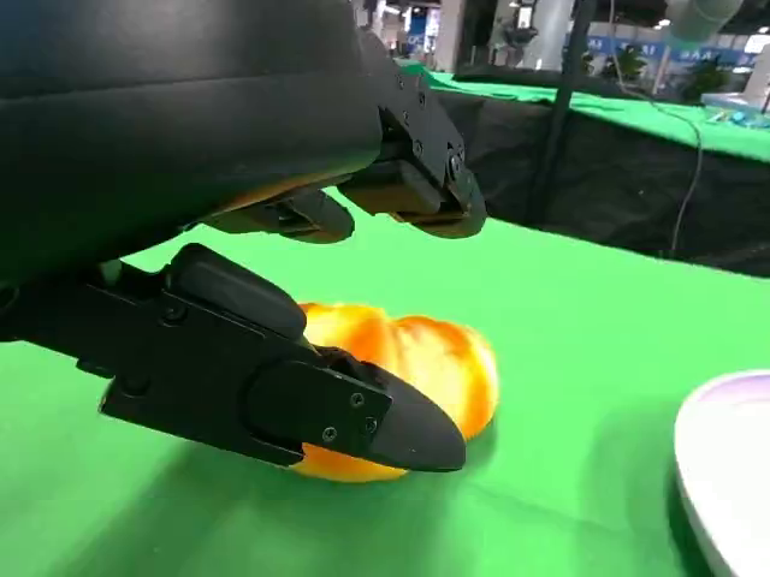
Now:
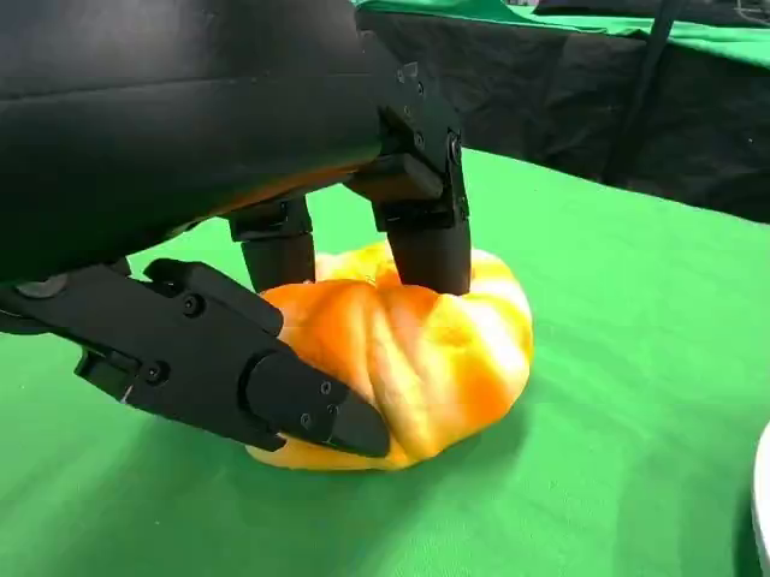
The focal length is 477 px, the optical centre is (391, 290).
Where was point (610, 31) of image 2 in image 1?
[520, 98]
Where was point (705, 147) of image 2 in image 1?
[605, 197]
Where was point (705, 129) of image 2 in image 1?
[604, 182]
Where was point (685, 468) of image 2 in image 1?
[624, 458]
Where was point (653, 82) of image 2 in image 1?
[559, 142]
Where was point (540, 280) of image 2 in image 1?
[489, 314]
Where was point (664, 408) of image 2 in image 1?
[603, 413]
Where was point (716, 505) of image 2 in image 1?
[650, 484]
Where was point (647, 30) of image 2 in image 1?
[552, 98]
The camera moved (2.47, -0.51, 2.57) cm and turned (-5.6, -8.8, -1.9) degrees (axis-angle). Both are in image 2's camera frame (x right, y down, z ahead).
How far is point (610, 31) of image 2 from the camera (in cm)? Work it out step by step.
In image 1: (520, 98)
Lens distortion: small
With the camera's turn undone = (520, 98) rotated by (5.6, 8.8, 1.9) degrees = (619, 34)
Disparity in x = 619 − 610 = 9 px, too small to triangulate
Depth by eye ≈ 71.6 cm
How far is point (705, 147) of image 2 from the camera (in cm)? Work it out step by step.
In image 1: (605, 197)
Lens distortion: small
With the camera's turn undone = (605, 197) rotated by (5.6, 8.8, 1.9) degrees = (712, 146)
Disparity in x = 712 − 705 = 7 px, too small to triangulate
Depth by eye ≈ 71.6 cm
